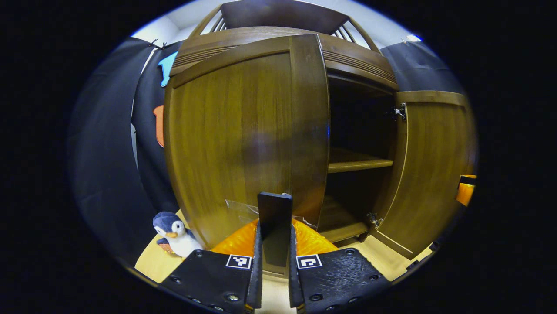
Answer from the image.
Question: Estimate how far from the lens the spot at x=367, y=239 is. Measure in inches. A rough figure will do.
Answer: 15 in

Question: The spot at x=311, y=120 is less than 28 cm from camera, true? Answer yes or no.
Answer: Yes

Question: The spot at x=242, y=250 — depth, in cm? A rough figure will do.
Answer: 8 cm

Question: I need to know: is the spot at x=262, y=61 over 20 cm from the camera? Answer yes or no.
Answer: No

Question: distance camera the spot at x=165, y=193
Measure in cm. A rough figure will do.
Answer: 60 cm

